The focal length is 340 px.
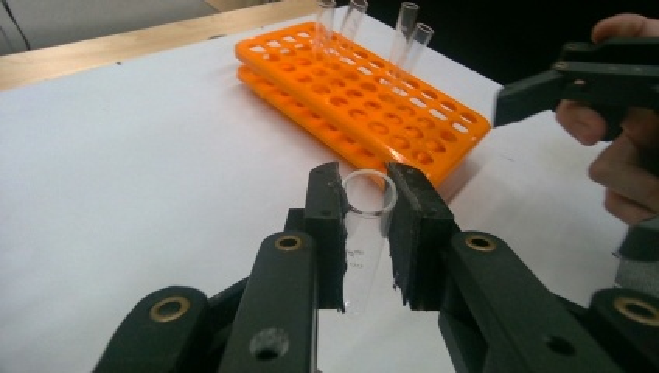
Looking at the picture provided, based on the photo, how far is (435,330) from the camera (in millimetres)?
226

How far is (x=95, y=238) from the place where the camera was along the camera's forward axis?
0.744ft

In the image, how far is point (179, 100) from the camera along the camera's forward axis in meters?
0.34

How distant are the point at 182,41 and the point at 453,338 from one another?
504mm

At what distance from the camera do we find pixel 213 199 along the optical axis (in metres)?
0.27

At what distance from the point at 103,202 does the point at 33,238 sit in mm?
45

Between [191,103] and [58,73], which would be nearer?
[191,103]

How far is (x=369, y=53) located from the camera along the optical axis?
373mm

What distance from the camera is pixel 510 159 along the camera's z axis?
0.37 metres

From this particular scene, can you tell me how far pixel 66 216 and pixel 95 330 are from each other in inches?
3.56

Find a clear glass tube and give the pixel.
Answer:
(366, 233)

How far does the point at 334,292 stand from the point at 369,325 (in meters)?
0.16

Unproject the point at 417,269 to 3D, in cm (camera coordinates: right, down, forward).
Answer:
(2.1, 2.0, 8.0)

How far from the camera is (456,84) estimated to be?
0.46 m

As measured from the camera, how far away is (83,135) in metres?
0.29

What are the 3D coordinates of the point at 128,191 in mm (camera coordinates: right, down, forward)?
(-154, 4, 257)

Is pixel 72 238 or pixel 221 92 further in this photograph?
pixel 221 92

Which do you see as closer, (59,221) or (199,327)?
(199,327)
